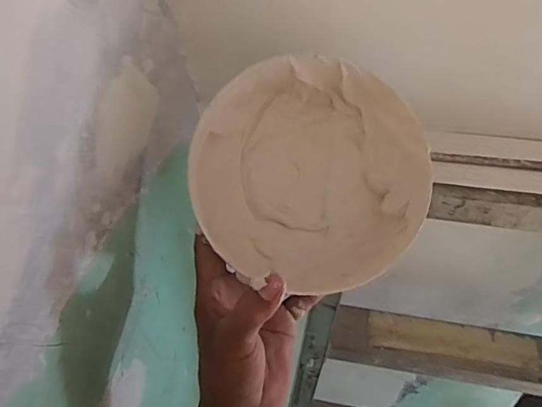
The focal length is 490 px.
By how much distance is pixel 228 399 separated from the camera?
348 millimetres

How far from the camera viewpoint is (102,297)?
1.187 feet

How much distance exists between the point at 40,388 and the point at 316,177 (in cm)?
25.2

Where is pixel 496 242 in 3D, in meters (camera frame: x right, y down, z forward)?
(0.333, 0.057, 0.723)

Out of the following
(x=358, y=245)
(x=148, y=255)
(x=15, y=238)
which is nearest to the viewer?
(x=15, y=238)

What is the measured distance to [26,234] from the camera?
26.4 cm

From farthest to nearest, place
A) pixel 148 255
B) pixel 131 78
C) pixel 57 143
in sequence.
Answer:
pixel 148 255
pixel 131 78
pixel 57 143

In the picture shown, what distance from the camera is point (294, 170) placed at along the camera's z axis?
412mm

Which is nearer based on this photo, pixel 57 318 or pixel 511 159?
pixel 57 318

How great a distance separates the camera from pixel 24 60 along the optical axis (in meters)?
0.243

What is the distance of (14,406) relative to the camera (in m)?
0.276

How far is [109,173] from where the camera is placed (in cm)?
34.7

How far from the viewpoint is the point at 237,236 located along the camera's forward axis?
38.1cm

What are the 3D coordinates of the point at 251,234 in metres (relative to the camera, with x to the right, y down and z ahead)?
(-0.016, 0.025, 0.388)

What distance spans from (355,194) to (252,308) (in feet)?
0.476

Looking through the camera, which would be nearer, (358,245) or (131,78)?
(131,78)

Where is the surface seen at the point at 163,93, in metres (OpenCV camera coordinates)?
(-0.092, -0.095, 0.421)

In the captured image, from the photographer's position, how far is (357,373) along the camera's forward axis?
143.5 centimetres

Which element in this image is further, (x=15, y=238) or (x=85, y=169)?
(x=85, y=169)

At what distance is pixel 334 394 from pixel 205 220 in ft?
4.069

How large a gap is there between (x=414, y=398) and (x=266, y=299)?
1.128 metres

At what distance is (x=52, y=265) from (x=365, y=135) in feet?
0.859

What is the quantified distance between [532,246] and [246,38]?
0.507m
